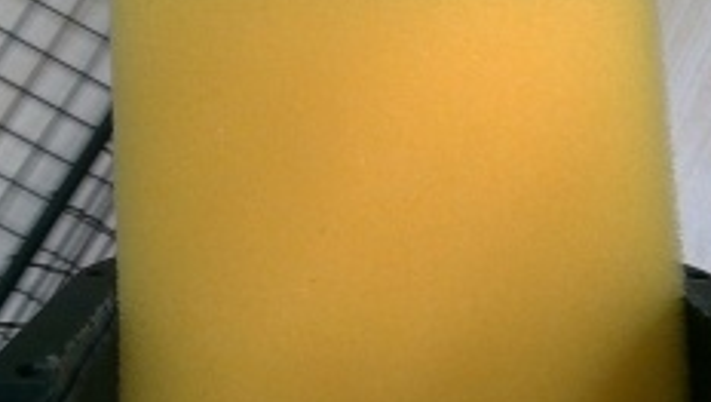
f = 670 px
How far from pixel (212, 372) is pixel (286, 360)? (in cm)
0.9
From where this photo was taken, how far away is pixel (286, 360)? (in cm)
7.5
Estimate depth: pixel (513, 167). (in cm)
7.9
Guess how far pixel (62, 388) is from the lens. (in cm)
6.3
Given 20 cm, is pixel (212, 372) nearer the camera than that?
yes
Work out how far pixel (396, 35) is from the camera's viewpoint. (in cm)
8.0
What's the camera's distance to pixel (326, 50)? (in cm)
7.9
